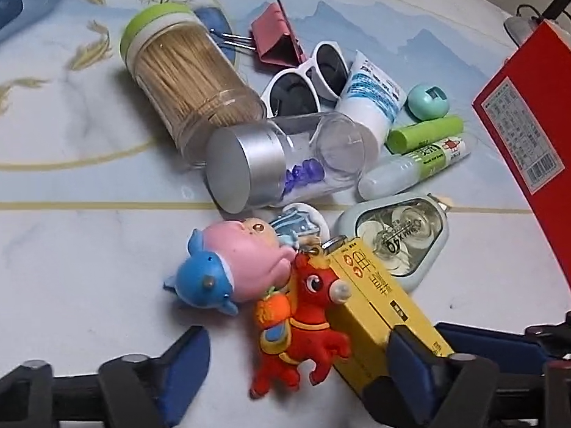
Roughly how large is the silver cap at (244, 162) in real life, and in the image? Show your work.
Real size ≈ 3.5 cm
Edge pixels: (238, 126), (252, 207)
Size in pixels = sqrt((252 - 238)^2 + (207 - 126)^2) = 82 px
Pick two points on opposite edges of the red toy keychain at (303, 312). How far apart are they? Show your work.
Real size ≈ 5.1 cm
Edge pixels: (299, 385), (307, 251)
Size in pixels = sqrt((307 - 299)^2 + (385 - 251)^2) = 134 px
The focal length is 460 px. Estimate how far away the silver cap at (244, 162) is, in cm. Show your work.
Depth = focal length * real size / size in pixels = 460 * 3.5 / 82 = 19.6 cm
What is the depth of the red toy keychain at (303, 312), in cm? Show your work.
Depth = focal length * real size / size in pixels = 460 * 5.1 / 134 = 17.5 cm
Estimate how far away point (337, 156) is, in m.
0.242
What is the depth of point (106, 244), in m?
0.178
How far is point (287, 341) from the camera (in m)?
0.162
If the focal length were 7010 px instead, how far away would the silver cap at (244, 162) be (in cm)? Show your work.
Depth = focal length * real size / size in pixels = 7010 * 3.5 / 82 = 299.2 cm
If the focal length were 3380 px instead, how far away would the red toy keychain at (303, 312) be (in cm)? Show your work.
Depth = focal length * real size / size in pixels = 3380 * 5.1 / 134 = 128.6 cm
